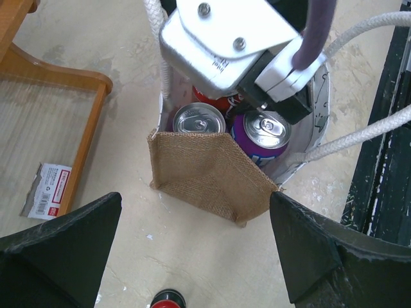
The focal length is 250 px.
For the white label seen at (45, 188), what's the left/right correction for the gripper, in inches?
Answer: My estimate is 7.6 in to the left.
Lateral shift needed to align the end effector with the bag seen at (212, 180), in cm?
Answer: For the bag seen at (212, 180): 1.3 cm to the right.
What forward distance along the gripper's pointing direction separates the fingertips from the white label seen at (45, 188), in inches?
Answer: I'd say 3.8 in.
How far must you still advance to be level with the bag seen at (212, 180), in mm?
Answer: Roughly 94 mm ahead of the tips.
